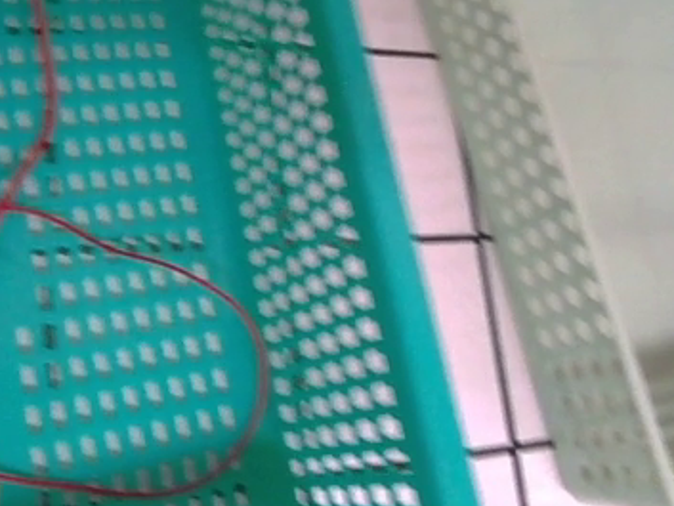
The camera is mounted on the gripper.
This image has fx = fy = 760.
Now find how far the surface at (377, 304) is from the surface at (270, 119).
A) 4 inches B) 2 inches
A
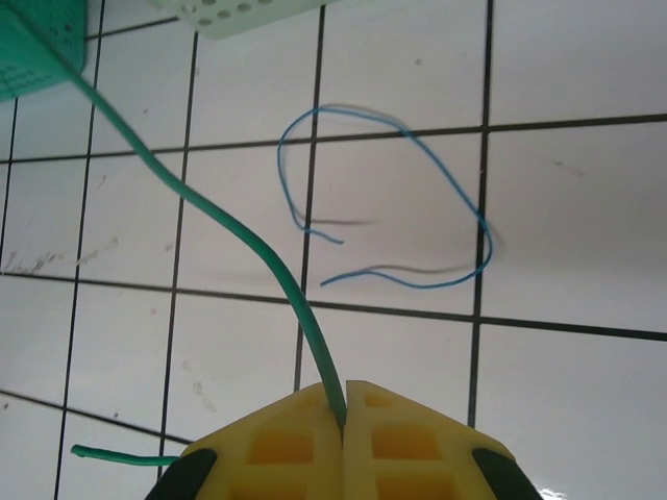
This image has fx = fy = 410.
Now find how far the surface at (572, 81) is from the surface at (42, 422).
A) 7 inches B) 27 inches C) 11 inches D) 17 inches
D
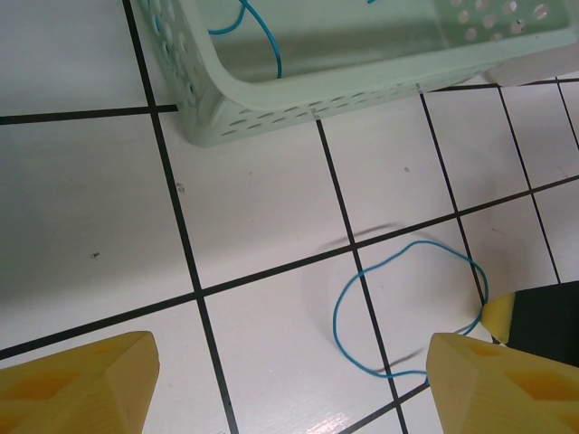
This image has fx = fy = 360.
Now find how far the pale green basket at (362, 81) is from the surface at (204, 363).
A) 9 inches B) 6 inches
B
